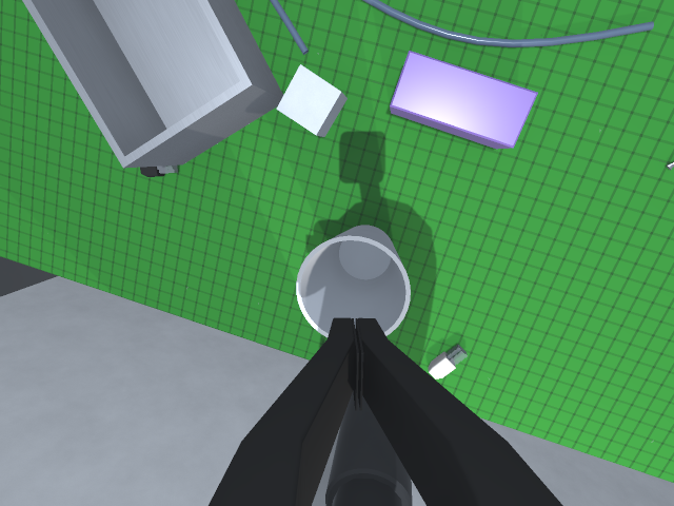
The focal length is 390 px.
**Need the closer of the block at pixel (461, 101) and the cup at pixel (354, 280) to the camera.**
In this photo, of the block at pixel (461, 101) and the cup at pixel (354, 280), the one closer to the camera is the block.

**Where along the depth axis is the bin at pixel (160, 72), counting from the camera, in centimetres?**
The bin at pixel (160, 72) lies at roughly 34 centimetres from the camera.

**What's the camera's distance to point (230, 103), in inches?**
The camera sees point (230, 103) at a depth of 11 inches.

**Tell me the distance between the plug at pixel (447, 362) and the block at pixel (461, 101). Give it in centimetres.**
From the plug at pixel (447, 362) to the block at pixel (461, 101) it is 22 centimetres.

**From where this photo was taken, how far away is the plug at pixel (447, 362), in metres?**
Seen from the camera, the plug at pixel (447, 362) lies at a depth of 0.36 metres.

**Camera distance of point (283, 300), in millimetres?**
Point (283, 300) appears at a camera distance of 380 millimetres.

